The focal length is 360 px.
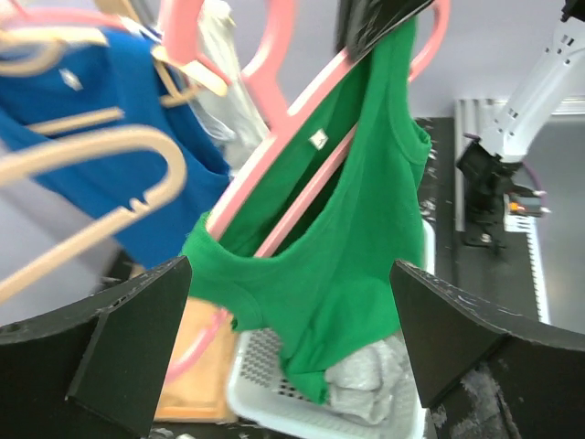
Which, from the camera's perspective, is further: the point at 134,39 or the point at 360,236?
the point at 360,236

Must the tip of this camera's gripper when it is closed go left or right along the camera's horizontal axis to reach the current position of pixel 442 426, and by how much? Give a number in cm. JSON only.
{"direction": "right", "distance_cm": 4.4}

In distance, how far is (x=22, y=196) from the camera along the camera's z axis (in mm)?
630

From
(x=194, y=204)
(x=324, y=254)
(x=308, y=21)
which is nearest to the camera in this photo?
(x=324, y=254)

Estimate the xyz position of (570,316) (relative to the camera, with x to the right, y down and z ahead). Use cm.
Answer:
(42.7, 14.5, 54.3)

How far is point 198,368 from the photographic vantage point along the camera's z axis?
2.060 feet

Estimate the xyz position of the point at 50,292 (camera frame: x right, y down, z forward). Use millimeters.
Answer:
(-480, 137, 696)

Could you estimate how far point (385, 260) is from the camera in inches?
19.83

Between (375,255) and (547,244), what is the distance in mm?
346

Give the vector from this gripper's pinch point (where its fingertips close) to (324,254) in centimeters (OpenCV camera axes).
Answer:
(3.4, 1.4, 22.1)

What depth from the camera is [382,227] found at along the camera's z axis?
0.453 meters

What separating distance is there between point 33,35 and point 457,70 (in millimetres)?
790

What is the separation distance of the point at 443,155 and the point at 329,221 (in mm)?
547

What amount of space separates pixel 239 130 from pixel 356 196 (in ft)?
1.205

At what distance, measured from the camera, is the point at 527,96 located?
0.501 meters

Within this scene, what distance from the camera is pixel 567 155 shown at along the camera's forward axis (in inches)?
27.80

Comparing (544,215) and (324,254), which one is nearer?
(324,254)

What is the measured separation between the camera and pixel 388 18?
0.248 meters

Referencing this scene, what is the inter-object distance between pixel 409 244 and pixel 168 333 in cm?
38.2

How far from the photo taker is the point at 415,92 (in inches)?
34.10

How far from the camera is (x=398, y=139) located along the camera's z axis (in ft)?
1.119

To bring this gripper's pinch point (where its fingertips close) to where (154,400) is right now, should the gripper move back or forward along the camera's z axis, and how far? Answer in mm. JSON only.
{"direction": "back", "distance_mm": 34}

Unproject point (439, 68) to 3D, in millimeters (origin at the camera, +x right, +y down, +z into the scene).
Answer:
(331, -352, 805)

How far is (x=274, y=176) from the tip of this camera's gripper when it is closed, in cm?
13.8

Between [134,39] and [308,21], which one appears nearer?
[134,39]

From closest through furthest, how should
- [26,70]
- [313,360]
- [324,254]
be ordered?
1. [324,254]
2. [26,70]
3. [313,360]

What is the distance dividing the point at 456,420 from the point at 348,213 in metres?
0.285
